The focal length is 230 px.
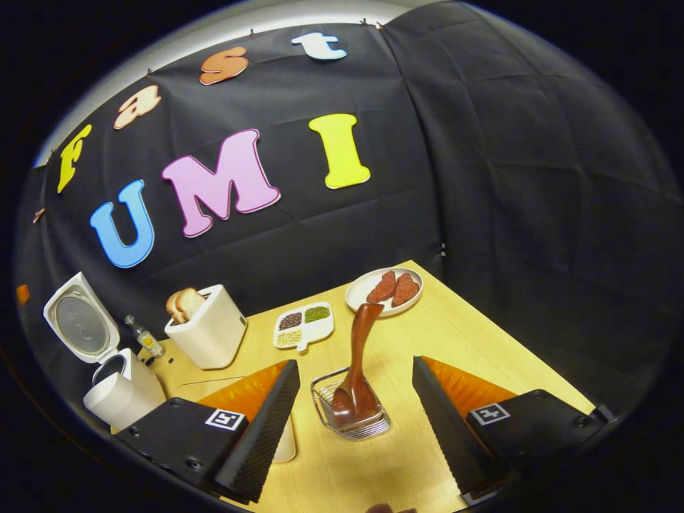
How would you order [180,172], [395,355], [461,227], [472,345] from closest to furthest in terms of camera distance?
[472,345], [395,355], [180,172], [461,227]

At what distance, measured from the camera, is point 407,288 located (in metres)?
0.521

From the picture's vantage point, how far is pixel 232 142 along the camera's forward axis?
1.956 feet

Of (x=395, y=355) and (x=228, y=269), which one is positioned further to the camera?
(x=228, y=269)

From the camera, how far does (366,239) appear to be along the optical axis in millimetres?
811

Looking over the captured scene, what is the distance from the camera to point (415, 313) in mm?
448

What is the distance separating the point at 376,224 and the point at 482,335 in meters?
0.578

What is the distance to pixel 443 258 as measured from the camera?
3.057ft

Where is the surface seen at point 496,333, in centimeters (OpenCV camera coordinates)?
(26.9, 15.1, 31.1)

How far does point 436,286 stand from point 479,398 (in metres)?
0.466

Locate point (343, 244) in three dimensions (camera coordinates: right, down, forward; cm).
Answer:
(0.4, -4.9, 79.3)

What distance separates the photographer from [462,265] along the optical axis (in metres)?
0.846

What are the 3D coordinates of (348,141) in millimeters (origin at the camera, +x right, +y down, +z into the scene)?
(17, -453, 698)

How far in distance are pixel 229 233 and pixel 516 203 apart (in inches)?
37.27

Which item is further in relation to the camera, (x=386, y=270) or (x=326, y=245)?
(x=326, y=245)

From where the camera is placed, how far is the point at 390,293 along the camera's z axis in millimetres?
538

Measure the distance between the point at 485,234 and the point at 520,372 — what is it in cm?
62.9

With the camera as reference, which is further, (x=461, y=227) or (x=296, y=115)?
(x=461, y=227)

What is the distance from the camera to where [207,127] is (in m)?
0.551

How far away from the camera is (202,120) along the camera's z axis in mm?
534

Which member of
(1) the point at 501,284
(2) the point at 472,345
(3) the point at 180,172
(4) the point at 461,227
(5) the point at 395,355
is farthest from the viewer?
(4) the point at 461,227

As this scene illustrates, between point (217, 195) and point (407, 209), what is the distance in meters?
0.676

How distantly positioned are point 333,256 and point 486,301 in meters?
0.648
